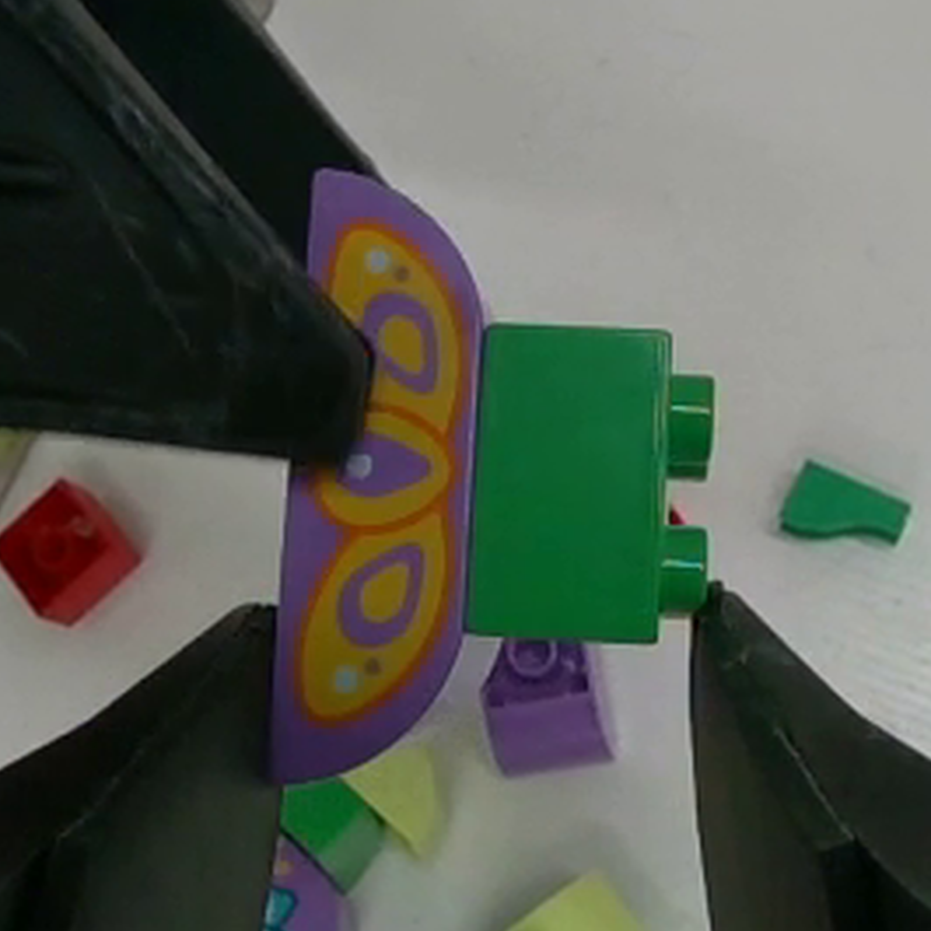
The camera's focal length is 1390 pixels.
Operator: If a push sent the dark green lego near (572, 477) sliding away from the purple butterfly-printed lego near (369, 477), which direction would it head from the camera's viewpoint, left or right?
Robot: Right.
Operator: Suppose the picture is mirrored left-to-right. Is the dark green lego near (572, 477) then to the left or right of the purple butterfly-printed lego near (369, 477)?
Robot: Left.
